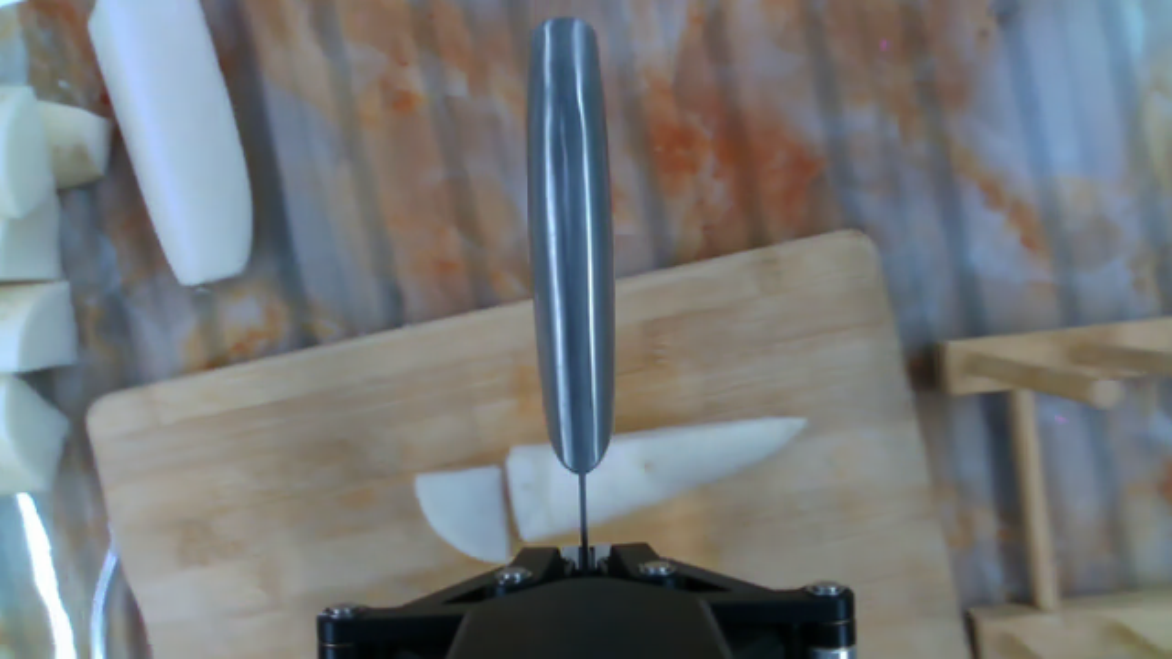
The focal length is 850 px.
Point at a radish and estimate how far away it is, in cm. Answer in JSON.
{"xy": [462, 495], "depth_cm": 33.7}
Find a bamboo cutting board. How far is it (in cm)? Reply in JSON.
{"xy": [262, 454], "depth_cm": 35.4}
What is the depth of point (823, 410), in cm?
33.8
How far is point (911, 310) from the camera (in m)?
0.357
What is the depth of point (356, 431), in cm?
35.2
